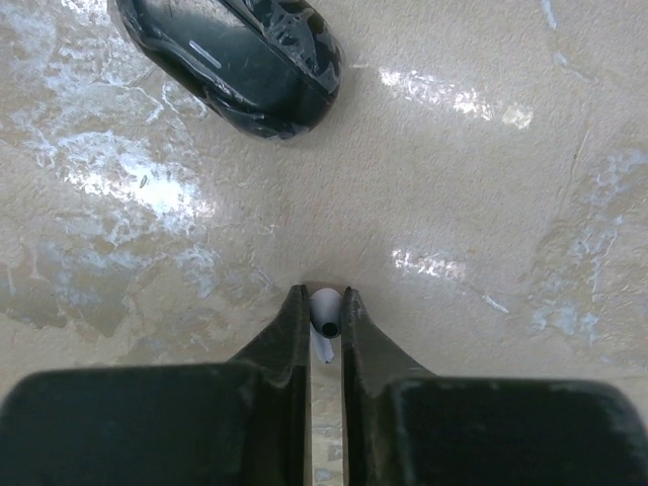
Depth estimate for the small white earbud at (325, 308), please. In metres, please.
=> Roughly 0.144 metres.
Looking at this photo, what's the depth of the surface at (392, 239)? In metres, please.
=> Around 0.145 metres.
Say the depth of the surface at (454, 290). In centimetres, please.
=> The depth is 15.1 centimetres.
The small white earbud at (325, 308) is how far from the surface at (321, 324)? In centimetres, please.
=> About 0.6 centimetres apart.
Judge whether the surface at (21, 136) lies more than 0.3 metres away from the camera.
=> nope
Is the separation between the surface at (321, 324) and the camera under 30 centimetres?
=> yep
